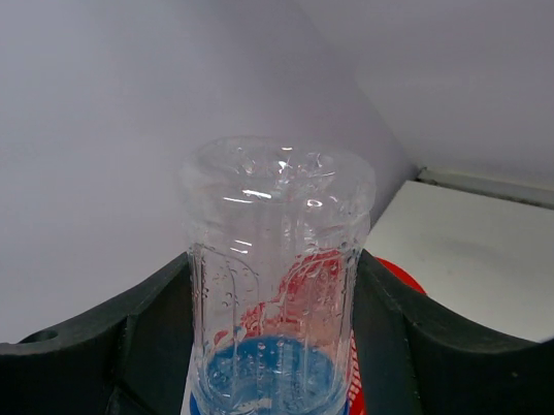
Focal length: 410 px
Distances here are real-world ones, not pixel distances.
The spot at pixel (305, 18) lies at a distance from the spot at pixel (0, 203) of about forty-seven centimetres.
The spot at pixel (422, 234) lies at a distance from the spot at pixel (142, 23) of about fifty-one centimetres.
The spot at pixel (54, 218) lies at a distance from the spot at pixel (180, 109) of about twenty-one centimetres.
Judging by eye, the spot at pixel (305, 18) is fifty-nine centimetres from the camera.
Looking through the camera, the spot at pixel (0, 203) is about forty-seven centimetres away.
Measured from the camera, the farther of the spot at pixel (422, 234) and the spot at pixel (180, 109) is the spot at pixel (422, 234).
